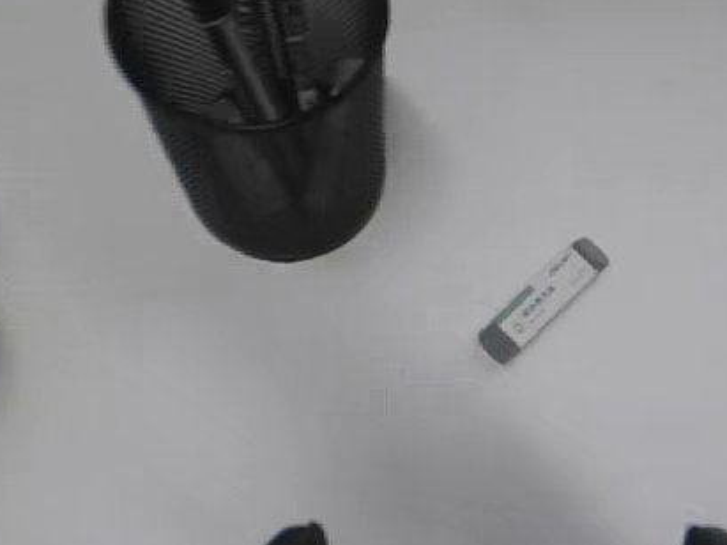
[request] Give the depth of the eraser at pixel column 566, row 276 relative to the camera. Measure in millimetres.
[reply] 318 millimetres.
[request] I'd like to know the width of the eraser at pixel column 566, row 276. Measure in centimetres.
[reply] I'd estimate 1.6 centimetres.
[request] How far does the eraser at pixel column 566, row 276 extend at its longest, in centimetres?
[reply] My estimate is 5.7 centimetres.
